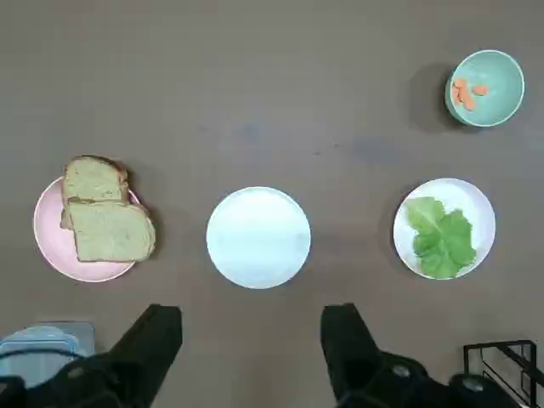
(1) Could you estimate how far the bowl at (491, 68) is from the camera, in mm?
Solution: 550 millimetres
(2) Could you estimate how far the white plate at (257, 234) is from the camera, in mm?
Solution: 583 millimetres
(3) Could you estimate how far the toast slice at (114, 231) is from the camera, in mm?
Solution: 557 millimetres
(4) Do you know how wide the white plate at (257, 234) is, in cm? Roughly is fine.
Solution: 18 centimetres
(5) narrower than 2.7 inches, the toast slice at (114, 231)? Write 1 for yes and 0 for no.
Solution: 0
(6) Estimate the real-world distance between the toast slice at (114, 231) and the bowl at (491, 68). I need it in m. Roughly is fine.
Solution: 0.70 metres
